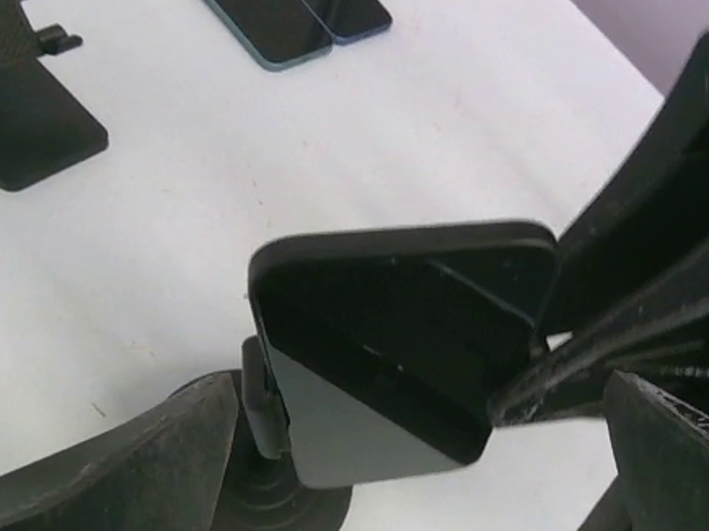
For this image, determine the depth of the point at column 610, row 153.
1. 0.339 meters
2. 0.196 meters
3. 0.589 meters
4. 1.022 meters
3
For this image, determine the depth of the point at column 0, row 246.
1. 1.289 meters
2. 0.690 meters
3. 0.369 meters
3
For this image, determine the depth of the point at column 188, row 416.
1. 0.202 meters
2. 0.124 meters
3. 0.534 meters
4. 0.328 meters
2
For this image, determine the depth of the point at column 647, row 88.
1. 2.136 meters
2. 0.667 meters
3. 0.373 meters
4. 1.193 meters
2
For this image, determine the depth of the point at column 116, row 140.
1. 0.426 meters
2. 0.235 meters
1
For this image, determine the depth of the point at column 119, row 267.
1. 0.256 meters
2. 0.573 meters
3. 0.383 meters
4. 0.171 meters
3
